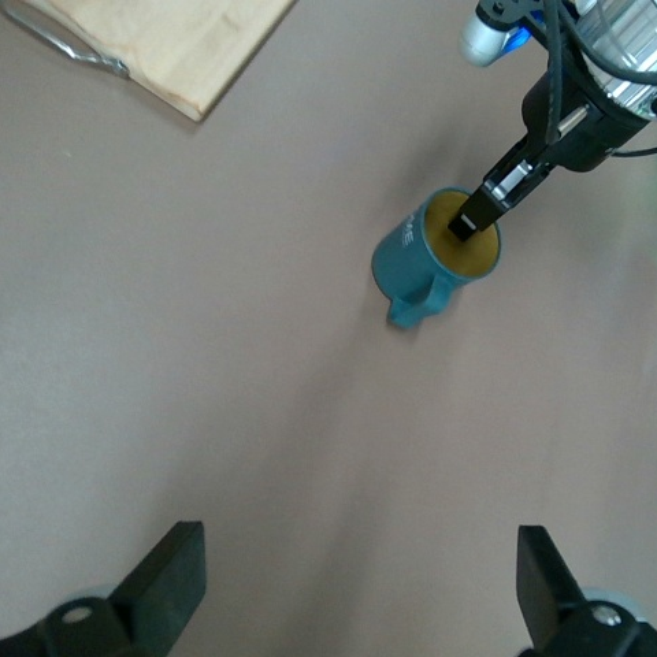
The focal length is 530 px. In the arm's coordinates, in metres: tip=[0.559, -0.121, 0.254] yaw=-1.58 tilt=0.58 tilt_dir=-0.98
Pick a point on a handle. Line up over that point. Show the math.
Handle: at (405, 314)
Where the gripper would land: (216, 491)
Gap right in the picture ≈ 0.149 m
Gap up in the picture ≈ 0.145 m
Picture right, in the arm's axes = (cos(yaw), sin(yaw)) = (cos(-1.58), sin(-1.58)) = (-0.009, -1.000)
Picture up, in the arm's axes = (-sin(yaw), cos(yaw)) = (1.000, -0.009)
Move = gap right × picture right + gap up × picture up = 0.149 × (-0.009, -1.000) + 0.145 × (1.000, -0.009) = (0.144, -0.150) m
Goal = tip + move = (0.559, -0.121) + (0.144, -0.150) = (0.703, -0.271) m
Distance to move = √(0.144² + (-0.150)²) = 0.208 m
Lined up before the move (within 0.02 m)? 0.208 ≥ 0.02, so no
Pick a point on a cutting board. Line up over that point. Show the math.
Cutting board: at (182, 48)
Where the gripper would land: (216, 491)
Gap right in the picture ≈ -0.048 m
Gap up in the picture ≈ 0.360 m
Picture right, in the arm's axes = (cos(yaw), sin(yaw)) = (cos(-1.58), sin(-1.58)) = (-0.009, -1.000)
Picture up, in the arm's axes = (-sin(yaw), cos(yaw)) = (1.000, -0.009)
Move = gap right × picture right + gap up × picture up = -0.048 × (-0.009, -1.000) + 0.360 × (1.000, -0.009) = (0.360, 0.045) m
Goal = tip + move = (0.559, -0.121) + (0.360, 0.045) = (0.919, -0.076) m
Distance to move = √(0.360² + 0.045²) = 0.363 m
Lined up before the move (within 0.02 m)? 0.363 ≥ 0.02, so no
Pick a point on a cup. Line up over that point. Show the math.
Cup: at (420, 263)
Where the gripper would land: (216, 491)
Gap right in the picture ≈ 0.139 m
Gap up in the picture ≈ 0.176 m
Picture right, in the arm's axes = (cos(yaw), sin(yaw)) = (cos(-1.58), sin(-1.58)) = (-0.009, -1.000)
Picture up, in the arm's axes = (-sin(yaw), cos(yaw)) = (1.000, -0.009)
Move = gap right × picture right + gap up × picture up = 0.139 × (-0.009, -1.000) + 0.176 × (1.000, -0.009) = (0.175, -0.141) m
Goal = tip + move = (0.559, -0.121) + (0.175, -0.141) = (0.734, -0.262) m
Distance to move = √(0.175² + (-0.141)²) = 0.225 m
Lined up before the move (within 0.02 m)? 0.225 ≥ 0.02, so no
